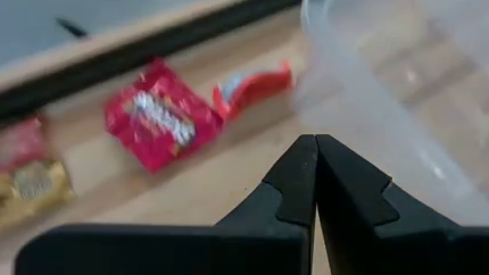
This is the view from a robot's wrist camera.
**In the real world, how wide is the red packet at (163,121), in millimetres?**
73 mm

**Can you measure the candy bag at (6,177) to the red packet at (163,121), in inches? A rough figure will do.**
4 in

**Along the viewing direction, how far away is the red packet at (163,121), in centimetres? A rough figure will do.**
29 cm

